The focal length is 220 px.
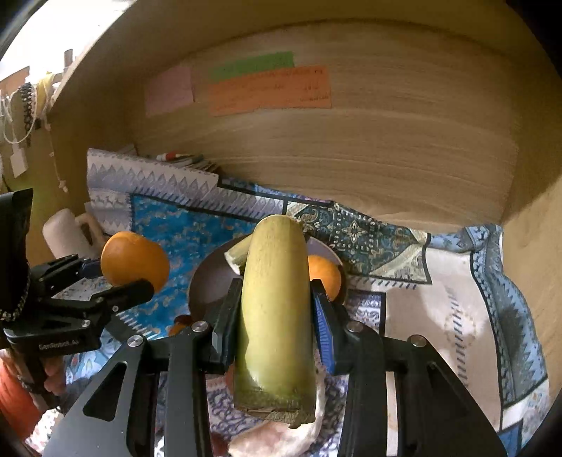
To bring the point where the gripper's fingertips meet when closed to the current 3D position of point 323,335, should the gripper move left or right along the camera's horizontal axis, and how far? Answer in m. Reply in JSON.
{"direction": "right", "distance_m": 0.018}

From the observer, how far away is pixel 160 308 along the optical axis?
0.251 meters

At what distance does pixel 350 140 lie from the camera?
0.273 m

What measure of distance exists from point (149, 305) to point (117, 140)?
0.397 m

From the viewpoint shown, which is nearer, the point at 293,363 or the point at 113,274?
the point at 293,363

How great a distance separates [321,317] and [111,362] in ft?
0.285

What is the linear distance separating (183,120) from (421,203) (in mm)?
439

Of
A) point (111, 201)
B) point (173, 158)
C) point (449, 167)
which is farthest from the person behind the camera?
point (173, 158)

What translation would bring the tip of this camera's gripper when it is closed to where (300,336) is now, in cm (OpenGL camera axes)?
(0.9, -0.6, 4.7)

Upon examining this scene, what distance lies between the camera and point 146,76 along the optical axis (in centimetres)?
30.4

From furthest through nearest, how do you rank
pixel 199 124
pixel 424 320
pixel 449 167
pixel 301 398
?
pixel 199 124 → pixel 449 167 → pixel 424 320 → pixel 301 398

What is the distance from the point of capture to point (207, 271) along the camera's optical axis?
28.3 cm

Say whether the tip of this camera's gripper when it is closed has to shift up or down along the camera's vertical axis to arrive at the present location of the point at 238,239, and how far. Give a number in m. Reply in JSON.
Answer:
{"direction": "up", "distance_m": 0.027}

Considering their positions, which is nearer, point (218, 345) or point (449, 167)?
point (218, 345)

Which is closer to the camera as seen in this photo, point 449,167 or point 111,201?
point 449,167

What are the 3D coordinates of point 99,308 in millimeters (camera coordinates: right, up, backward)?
(-117, -50, -103)

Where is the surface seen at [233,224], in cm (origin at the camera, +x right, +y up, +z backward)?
(-6.9, 1.5, -36.2)

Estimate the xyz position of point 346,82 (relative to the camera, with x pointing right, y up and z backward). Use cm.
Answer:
(9.4, 19.8, -22.4)

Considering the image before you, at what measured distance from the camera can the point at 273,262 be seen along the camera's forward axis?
10.6 centimetres

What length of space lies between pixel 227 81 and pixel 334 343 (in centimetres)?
36.3

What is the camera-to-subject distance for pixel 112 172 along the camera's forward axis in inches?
9.89

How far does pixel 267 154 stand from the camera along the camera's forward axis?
0.336m

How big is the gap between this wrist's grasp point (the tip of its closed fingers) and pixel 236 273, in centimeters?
16.7

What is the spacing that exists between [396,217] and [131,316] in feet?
1.372

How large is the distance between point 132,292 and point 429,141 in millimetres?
368

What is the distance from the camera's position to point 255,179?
374mm

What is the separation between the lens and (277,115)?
29.1 cm
